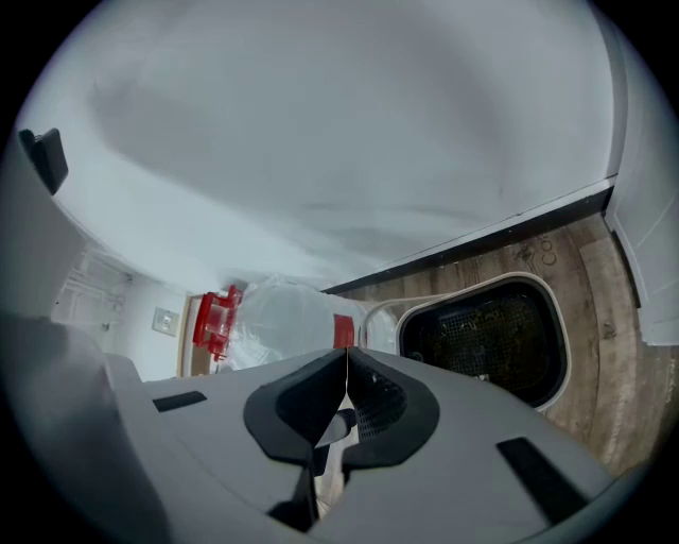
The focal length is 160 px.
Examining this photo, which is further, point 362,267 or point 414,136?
point 362,267

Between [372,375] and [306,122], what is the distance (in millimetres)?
258

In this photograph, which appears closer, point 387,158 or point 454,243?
point 387,158

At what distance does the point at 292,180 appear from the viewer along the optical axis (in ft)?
0.78

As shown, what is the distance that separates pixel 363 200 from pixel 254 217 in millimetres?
240

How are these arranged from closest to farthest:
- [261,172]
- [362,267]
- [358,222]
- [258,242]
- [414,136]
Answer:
[414,136] < [261,172] < [358,222] < [258,242] < [362,267]

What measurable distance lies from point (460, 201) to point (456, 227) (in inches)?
3.19

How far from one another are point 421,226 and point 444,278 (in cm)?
20.5

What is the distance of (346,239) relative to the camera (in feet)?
1.28

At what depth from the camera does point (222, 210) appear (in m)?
0.30

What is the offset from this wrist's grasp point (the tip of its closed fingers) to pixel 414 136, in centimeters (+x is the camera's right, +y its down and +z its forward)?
(9.7, -22.0, 5.2)

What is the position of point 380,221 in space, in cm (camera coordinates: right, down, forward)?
(7.7, -9.7, 31.9)

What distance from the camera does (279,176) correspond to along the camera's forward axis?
23.1 cm

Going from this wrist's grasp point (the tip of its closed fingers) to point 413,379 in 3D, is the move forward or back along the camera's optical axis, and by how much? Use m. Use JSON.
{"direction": "back", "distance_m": 0.041}

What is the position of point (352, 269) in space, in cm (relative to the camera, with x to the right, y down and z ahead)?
(3.4, 0.3, 54.1)

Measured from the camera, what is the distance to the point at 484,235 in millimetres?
293

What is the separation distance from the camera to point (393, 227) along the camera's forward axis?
1.098 feet

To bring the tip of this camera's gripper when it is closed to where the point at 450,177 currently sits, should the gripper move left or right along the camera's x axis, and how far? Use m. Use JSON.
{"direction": "right", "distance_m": 0.173}

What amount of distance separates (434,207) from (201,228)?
57.3cm

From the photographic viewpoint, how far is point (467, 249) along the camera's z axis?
0.34 metres

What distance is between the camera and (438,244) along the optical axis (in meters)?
0.37

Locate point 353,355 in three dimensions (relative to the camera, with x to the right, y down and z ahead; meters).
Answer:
(0.007, 0.055, 0.094)

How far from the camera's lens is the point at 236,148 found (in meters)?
0.17

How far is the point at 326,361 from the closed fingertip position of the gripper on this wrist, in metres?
0.02

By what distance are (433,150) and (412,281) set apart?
0.41m

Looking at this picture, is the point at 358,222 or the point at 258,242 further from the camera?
the point at 258,242

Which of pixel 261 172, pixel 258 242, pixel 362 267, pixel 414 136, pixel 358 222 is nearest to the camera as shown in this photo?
pixel 414 136
